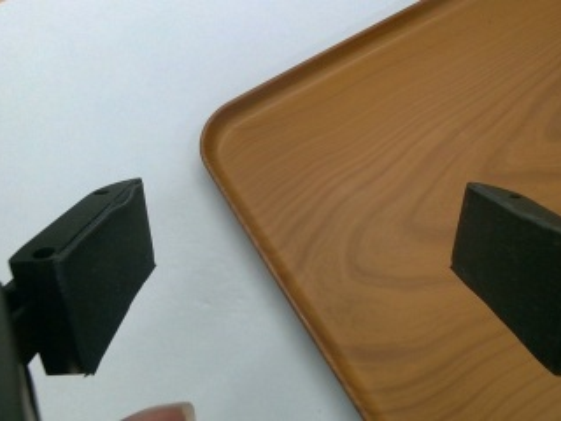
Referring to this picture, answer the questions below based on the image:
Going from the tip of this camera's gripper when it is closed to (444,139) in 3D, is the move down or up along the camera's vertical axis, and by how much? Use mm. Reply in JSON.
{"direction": "up", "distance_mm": 44}

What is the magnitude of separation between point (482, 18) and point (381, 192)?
0.516 ft

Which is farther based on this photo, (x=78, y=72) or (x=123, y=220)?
(x=78, y=72)

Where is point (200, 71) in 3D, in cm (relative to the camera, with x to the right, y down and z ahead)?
(-5.7, -9.9, 26.9)

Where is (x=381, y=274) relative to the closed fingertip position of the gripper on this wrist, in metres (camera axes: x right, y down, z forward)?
(0.043, 0.031, 0.083)

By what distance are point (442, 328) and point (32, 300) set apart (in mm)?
172

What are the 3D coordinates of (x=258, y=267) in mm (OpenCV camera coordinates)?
(-12, 31, 205)

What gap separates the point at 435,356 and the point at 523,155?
12.6 cm

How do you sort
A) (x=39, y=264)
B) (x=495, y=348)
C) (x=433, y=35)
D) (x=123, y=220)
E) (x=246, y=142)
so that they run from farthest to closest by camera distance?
(x=433, y=35), (x=246, y=142), (x=495, y=348), (x=123, y=220), (x=39, y=264)

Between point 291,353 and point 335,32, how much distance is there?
0.220 meters

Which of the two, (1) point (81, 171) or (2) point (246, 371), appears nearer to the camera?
(2) point (246, 371)

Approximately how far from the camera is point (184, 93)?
26.1cm

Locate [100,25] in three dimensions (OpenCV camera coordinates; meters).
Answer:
(-0.143, -0.147, 0.299)

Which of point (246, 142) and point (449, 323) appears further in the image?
point (246, 142)

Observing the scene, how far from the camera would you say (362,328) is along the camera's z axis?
0.185 meters

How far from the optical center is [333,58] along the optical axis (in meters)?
0.254

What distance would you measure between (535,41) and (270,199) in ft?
0.677

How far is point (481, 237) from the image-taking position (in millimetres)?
94

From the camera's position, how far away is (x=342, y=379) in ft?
0.545

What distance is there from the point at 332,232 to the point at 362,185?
34mm

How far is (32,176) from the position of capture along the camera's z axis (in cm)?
24.3

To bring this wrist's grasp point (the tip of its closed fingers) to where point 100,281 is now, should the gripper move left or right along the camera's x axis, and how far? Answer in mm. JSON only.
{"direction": "left", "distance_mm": 47}

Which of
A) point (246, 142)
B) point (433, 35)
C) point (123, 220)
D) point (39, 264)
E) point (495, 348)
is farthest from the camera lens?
point (433, 35)

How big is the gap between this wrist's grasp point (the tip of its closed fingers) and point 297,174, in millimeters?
115

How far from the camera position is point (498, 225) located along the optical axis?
0.087 meters

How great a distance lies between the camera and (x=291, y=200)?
8.55 inches

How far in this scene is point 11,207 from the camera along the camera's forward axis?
23.5cm
